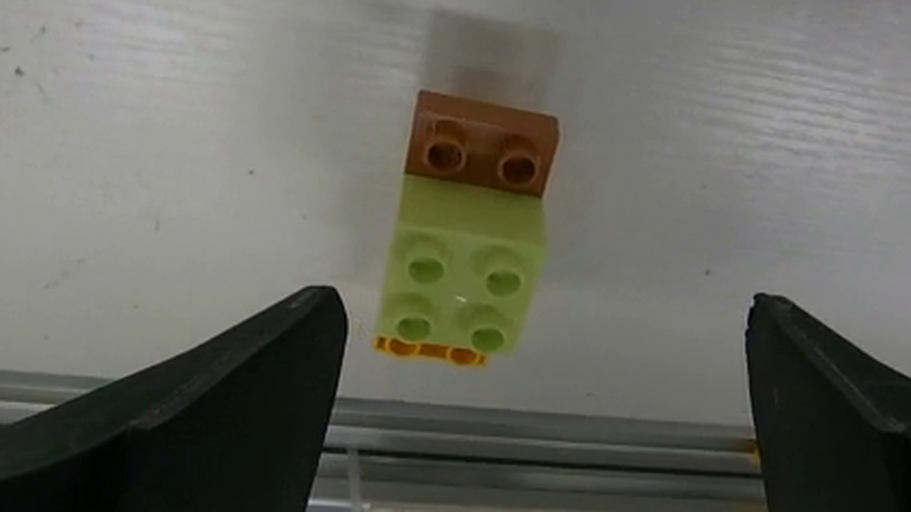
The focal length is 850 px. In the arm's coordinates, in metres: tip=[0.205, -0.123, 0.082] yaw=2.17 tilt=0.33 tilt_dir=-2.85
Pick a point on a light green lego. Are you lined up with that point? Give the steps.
Light green lego: pixel (466, 261)
Where the gripper would land: (523, 196)
Offset right in the image ≈ -0.012 m
Offset up in the image ≈ -0.009 m
Image right, in the arm's axes = (cos(yaw), sin(yaw)) = (cos(2.17), sin(2.17)) = (-0.564, 0.826)
Image up, in the arm's axes = (-sin(yaw), cos(yaw)) = (-0.826, -0.564)
Move = offset right × image right + offset up × image up = -0.012 × (-0.564, 0.826) + (-0.009) × (-0.826, -0.564) = (0.014, -0.005) m
New position = tip + move = (0.205, -0.123) + (0.014, -0.005) = (0.219, -0.128) m
Distance to move = √(0.014² + (-0.005)²) = 0.015 m
Lined up (within 0.02 m)? 0.015 < 0.02, so yes
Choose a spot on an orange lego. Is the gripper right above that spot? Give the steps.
Orange lego: pixel (466, 140)
Where the gripper would land: (523, 196)
Offset right in the image ≈ -0.011 m
Offset up in the image ≈ 0.010 m
Image right, in the arm's axes = (cos(yaw), sin(yaw)) = (cos(2.17), sin(2.17)) = (-0.564, 0.826)
Image up, in the arm's axes = (-sin(yaw), cos(yaw)) = (-0.826, -0.564)
Move = offset right × image right + offset up × image up = -0.011 × (-0.564, 0.826) + 0.010 × (-0.826, -0.564) = (-0.002, -0.015) m
New position = tip + move = (0.205, -0.123) + (-0.002, -0.015) = (0.203, -0.138) m
Distance to move = √((-0.002)² + (-0.015)²) = 0.015 m
Lined up (within 0.02 m)? 0.015 < 0.02, so yes
